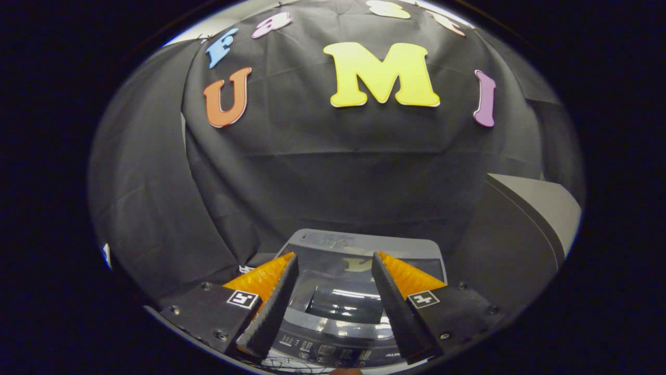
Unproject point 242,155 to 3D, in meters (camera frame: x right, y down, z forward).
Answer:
(-0.403, -0.164, 0.611)

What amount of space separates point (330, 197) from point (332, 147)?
8.17 inches

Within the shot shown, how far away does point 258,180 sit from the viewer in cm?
64.7

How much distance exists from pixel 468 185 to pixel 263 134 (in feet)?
2.684

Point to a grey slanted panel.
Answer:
(541,203)

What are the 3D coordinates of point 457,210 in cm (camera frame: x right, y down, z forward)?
(48.0, 9.8, 54.4)

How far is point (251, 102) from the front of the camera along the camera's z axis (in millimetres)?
508

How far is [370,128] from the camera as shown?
49.2 centimetres

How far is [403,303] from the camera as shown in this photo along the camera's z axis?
66 millimetres

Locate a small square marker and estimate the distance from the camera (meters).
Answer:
(243, 299), 0.059 meters

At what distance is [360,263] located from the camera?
0.314 metres

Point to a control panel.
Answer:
(323, 351)

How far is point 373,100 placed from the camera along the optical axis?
44.8 centimetres

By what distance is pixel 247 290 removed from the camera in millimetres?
74

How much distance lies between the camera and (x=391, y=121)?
46.9cm

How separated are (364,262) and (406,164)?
381 millimetres

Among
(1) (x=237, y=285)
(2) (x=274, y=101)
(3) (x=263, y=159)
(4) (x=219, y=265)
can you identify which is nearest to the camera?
(1) (x=237, y=285)

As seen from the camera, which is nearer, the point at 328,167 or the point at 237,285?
the point at 237,285

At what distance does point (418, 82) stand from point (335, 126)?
0.341 m

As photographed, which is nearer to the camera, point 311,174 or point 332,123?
point 332,123

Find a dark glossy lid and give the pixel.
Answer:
[341,299]
